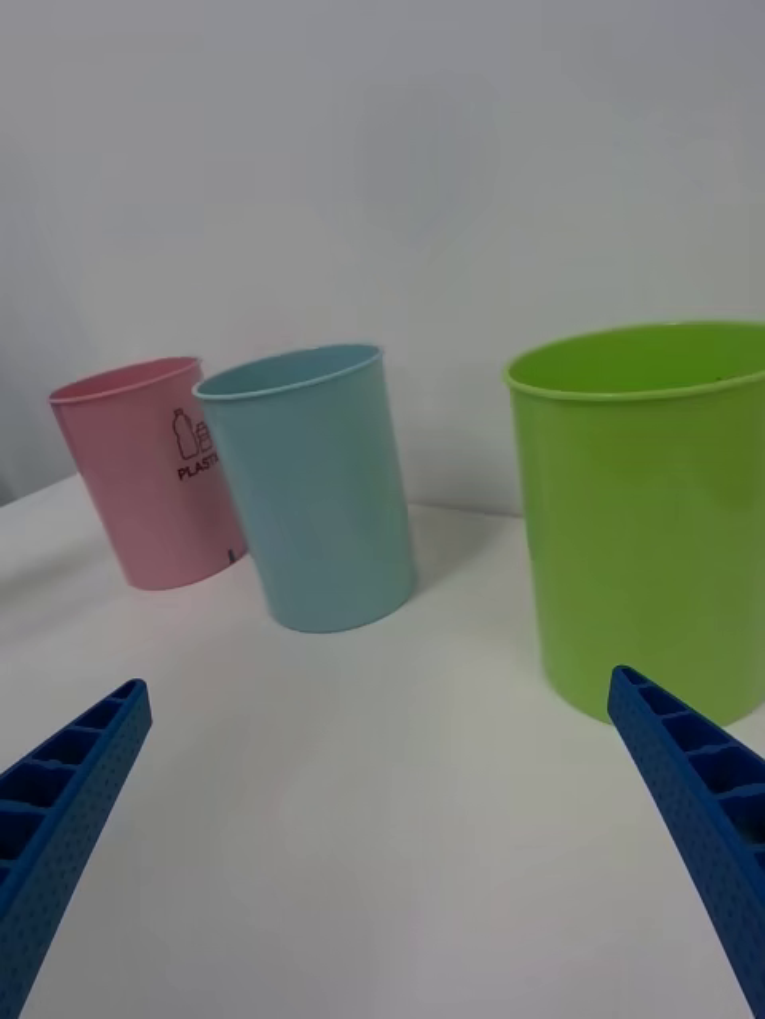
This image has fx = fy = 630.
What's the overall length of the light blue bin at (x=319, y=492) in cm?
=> about 25.7 centimeters
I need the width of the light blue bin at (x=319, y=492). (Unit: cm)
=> about 14.0 centimeters
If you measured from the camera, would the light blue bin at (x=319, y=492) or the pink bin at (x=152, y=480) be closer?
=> the light blue bin
